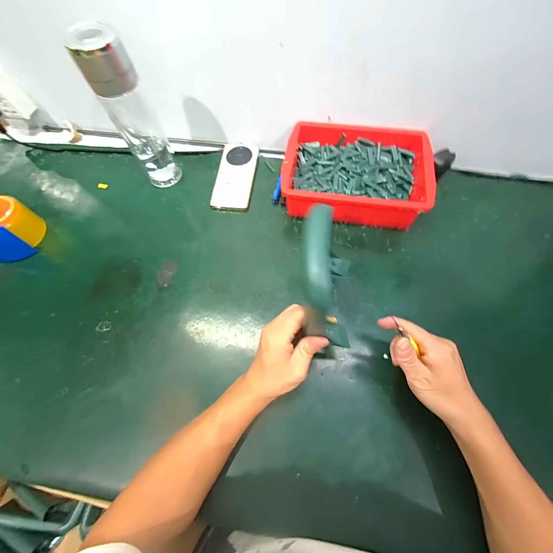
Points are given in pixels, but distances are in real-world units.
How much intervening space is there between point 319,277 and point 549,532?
0.309m

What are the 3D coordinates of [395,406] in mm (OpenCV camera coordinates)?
(163, 179, 348)

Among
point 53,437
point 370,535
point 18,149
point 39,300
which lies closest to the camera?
point 370,535

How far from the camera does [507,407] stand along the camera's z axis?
1.303 feet

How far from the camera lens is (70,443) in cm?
34.2

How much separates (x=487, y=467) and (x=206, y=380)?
1.109 feet

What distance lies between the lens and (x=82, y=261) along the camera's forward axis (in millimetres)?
472

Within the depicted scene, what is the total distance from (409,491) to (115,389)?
41.0cm

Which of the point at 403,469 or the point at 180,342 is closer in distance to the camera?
the point at 403,469

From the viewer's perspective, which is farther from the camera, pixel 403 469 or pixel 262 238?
pixel 262 238

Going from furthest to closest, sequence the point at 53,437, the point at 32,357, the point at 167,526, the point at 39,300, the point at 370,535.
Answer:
1. the point at 39,300
2. the point at 32,357
3. the point at 53,437
4. the point at 370,535
5. the point at 167,526

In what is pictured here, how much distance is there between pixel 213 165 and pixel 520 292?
2.001ft

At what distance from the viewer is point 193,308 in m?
0.418

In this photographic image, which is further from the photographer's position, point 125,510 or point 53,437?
point 53,437

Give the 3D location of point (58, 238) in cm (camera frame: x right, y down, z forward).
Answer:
(-42.7, -7.5, 49.8)

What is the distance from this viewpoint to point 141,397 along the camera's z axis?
36.3 centimetres

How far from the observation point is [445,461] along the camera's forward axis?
31.8 cm

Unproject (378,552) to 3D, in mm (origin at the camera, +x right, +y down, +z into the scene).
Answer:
(114, 306, 282)

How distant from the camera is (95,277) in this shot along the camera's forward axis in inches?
17.92

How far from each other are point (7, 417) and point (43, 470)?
9.8cm

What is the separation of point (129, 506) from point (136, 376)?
157mm

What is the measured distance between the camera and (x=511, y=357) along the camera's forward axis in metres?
0.408

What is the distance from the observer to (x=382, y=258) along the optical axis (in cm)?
44.3
